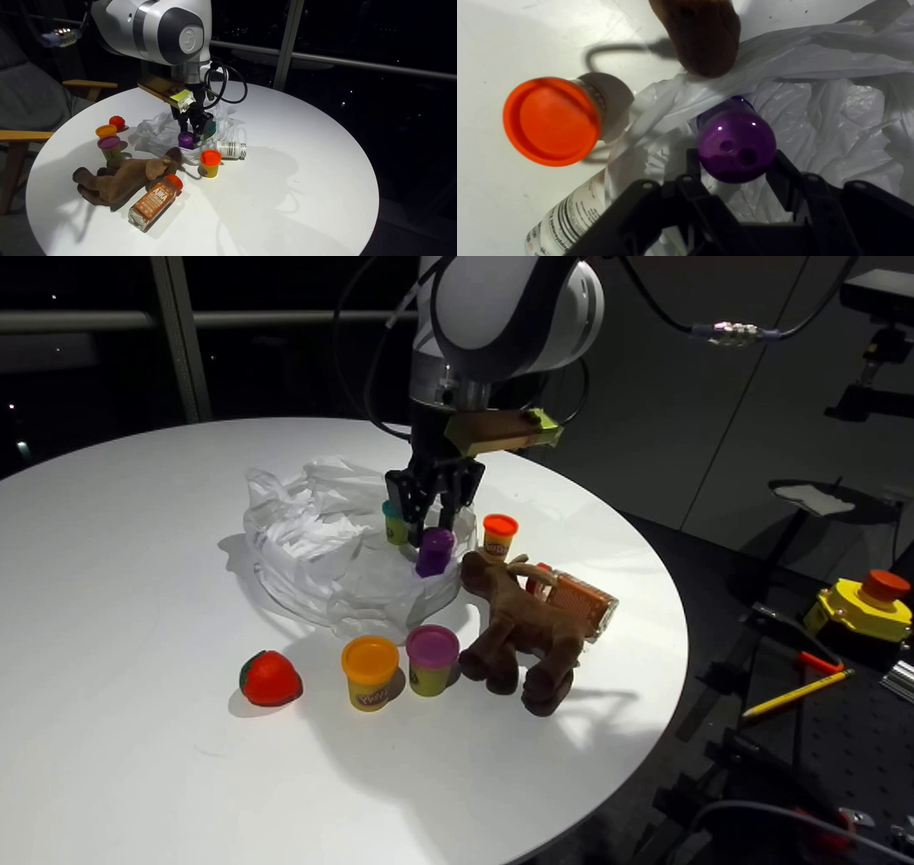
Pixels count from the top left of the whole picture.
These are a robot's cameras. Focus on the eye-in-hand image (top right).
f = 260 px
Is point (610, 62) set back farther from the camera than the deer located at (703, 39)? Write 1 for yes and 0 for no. 1
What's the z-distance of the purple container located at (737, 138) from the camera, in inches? Approximately 5.7 inches.
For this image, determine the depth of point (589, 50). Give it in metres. Somewhere near 0.186 metres.
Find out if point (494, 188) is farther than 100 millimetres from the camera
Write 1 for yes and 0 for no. 1
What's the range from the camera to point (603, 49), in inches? The depth is 7.3 inches.
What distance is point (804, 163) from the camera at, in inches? It's 8.5 inches away.
